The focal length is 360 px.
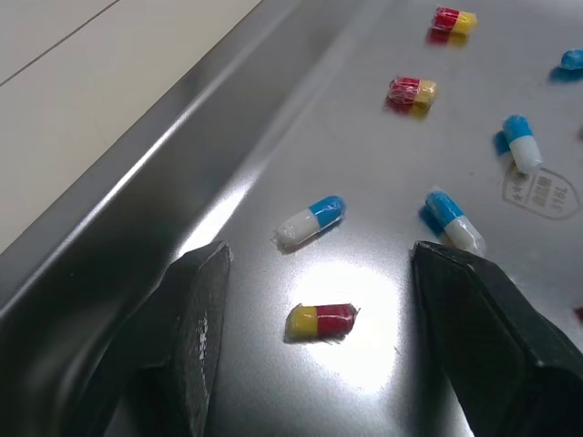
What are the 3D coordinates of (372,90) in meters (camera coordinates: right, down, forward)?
(0.030, -0.051, 0.140)

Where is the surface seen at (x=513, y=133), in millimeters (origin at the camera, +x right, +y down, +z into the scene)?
(74, -29, 120)

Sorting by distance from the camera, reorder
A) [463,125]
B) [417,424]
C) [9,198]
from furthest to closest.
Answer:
1. [463,125]
2. [9,198]
3. [417,424]

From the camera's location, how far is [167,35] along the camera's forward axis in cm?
15.3

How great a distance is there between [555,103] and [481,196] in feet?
0.188

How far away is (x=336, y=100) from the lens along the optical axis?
0.137 m

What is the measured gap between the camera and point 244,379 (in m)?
0.089

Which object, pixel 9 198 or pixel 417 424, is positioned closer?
pixel 417 424

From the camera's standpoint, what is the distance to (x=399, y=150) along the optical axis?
0.125 meters

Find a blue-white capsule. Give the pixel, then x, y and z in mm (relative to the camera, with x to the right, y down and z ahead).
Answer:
[310,221], at (5, 0, 103)

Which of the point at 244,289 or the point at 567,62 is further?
the point at 567,62

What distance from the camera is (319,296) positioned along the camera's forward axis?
100 mm

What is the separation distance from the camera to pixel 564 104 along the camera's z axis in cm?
13.6

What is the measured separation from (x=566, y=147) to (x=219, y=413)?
0.461ft

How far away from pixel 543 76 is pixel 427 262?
10.4cm

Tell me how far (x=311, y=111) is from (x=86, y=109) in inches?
3.33

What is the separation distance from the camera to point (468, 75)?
0.473ft

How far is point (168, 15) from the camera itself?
0.161m

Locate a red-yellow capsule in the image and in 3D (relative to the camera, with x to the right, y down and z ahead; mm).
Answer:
(321, 319), at (7, 25, 89)
